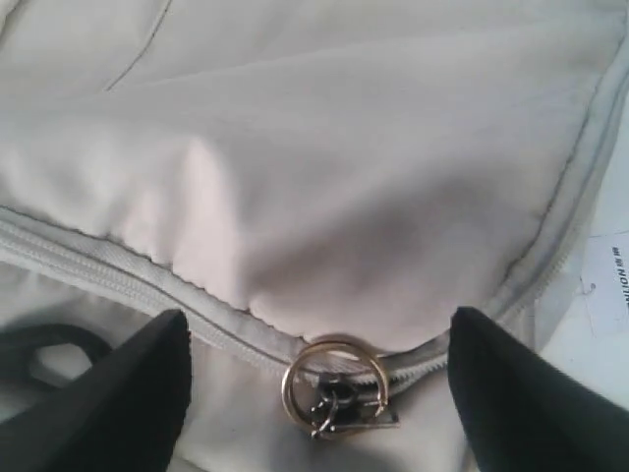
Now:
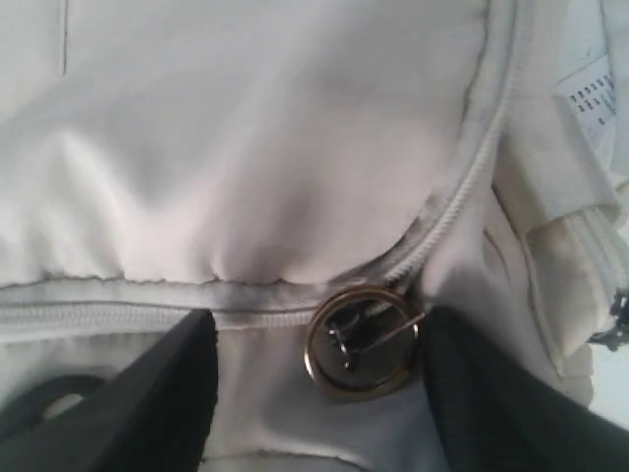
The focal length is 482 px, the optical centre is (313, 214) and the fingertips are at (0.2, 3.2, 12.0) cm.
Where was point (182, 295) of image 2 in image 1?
[213, 310]
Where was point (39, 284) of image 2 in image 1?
[98, 240]
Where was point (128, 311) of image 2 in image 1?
[160, 299]
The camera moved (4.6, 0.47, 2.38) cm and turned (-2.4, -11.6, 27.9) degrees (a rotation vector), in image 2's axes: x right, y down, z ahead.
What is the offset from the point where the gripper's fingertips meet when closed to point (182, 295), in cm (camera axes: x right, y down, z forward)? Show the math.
In image 1: (213, 310)
Lens distortion: small
Without the rotation = (213, 310) rotated by (2.4, 11.6, -27.9) degrees = (359, 301)
Shift in x = 359 − 182 = 177 px
Pixels from centre = 359 − 313 = 46 px
Depth = (focal length × move right − pixels from centre × move ahead) / shift = (482 × 4.6 − 46 × 2.38) / 177 = (2217.2 − 109.48) / 177 = 2107.72 / 177 = 11.9 cm
Right of the camera = (x − centre x) × depth / focal length = (182 − 313) × 11.9 / 482 = -3.2 cm
Down from the camera = (y − centre y) × depth / focal length = (295 − 214) × 11.9 / 482 = 2.0 cm
Offset = (right, down, depth) − fingertips = (-3.2, 2.0, 11.9) − (0.2, 3.2, 12.0) = (-3.4, -1.2, -0.1) cm
Between the fingers? maybe
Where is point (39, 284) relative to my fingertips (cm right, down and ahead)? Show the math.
In image 1: (98, 240)
Lens distortion: small
Without the rotation = (98, 240) rotated by (2.4, 11.6, -27.9) degrees = (233, 288)
Shift in x = 233 − 39 = 194 px
Pixels from centre = 233 − 313 = -80 px
Depth = (focal length × move right − pixels from centre × move ahead) / shift = (482 × 4.6 − (-80) × 2.38) / 194 = (2217.2 − (-190.4)) / 194 = 2407.6 / 194 = 12.4 cm
Right of the camera = (x − centre x) × depth / focal length = (39 − 313) × 12.4 / 482 = -7.0 cm
Down from the camera = (y − centre y) × depth / focal length = (284 − 214) × 12.4 / 482 = 1.8 cm
Offset = (right, down, depth) − fingertips = (-7.0, 1.8, 12.4) − (0.2, 3.2, 12.0) = (-7.2, -1.4, 0.4) cm
Between the fingers? no
